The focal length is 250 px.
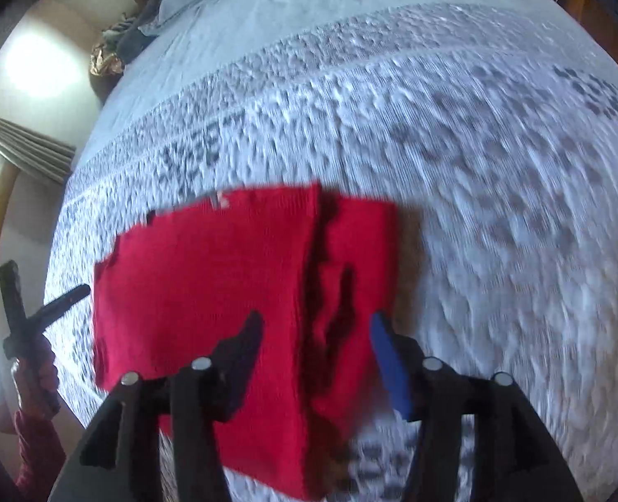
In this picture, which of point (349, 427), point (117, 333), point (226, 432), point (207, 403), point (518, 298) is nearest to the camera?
point (207, 403)

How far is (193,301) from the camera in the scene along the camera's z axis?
250mm

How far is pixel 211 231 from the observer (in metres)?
0.264

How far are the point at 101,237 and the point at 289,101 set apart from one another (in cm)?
47.5

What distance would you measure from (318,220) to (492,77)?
241 millimetres

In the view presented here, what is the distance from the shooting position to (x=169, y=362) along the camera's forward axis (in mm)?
244

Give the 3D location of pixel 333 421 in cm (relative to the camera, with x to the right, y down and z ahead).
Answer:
(1.7, 12.1, 15.0)

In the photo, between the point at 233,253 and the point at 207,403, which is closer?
the point at 207,403

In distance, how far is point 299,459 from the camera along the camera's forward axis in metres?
0.143

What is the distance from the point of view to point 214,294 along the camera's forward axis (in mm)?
239

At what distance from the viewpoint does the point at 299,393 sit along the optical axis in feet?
0.501

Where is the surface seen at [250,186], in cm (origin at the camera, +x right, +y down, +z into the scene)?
(-6.3, -6.9, 26.3)

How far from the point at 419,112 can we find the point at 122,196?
0.546 meters

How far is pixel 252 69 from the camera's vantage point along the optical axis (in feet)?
1.097

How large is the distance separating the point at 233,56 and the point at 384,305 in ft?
1.700

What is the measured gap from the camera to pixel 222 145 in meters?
0.310

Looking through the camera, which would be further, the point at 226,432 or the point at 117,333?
the point at 117,333

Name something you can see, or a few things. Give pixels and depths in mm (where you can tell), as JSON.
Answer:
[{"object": "curtain", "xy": [22, 152]}, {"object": "garment", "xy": [217, 297], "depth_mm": 236}]
